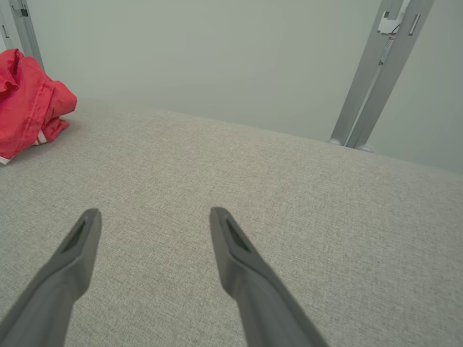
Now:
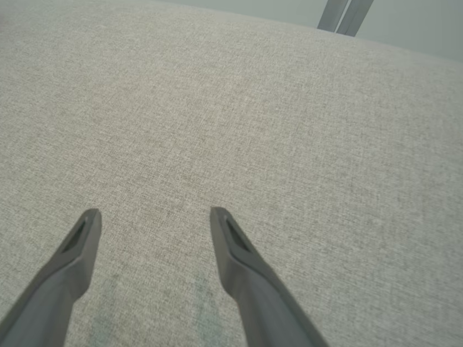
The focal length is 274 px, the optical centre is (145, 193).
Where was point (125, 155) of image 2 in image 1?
[194, 243]
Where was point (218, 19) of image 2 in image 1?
[254, 137]
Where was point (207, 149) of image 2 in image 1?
[258, 243]
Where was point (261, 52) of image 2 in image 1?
[291, 167]
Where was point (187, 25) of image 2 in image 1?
[230, 141]
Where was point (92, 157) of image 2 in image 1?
[168, 243]
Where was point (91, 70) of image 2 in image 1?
[160, 174]
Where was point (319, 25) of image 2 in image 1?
[333, 135]
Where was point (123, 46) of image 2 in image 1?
[182, 156]
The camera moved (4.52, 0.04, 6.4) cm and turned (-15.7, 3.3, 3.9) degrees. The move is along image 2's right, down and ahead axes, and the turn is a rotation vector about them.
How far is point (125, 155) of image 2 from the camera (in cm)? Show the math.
Match in image 1: (194, 243)
Lens distortion: small
With the camera's turn undone = (194, 243) rotated by (15.7, -3.3, -3.9) degrees = (178, 164)
Disparity in x = 178 - 125 = 53 px
Pixels from centre = 178 - 145 = 33 px
Depth = (focal length * move right - pixels from centre * move ahead) / disparity = (274 * 4.52 - 33 * 6.4) / 53 = (1238.48 - 211.2) / 53 = 1027.28 / 53 = 19.4 cm
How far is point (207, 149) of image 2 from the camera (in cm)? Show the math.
Match in image 1: (258, 243)
Lens distortion: small
With the camera's turn undone = (258, 243) rotated by (15.7, -3.3, -3.9) degrees = (240, 160)
Disparity in x = 240 - 207 = 33 px
Pixels from centre = 240 - 145 = 95 px
Depth = (focal length * move right - pixels from centre * move ahead) / disparity = (274 * 4.52 - 95 * 6.4) / 33 = (1238.48 - 608) / 33 = 630.48 / 33 = 19.1 cm
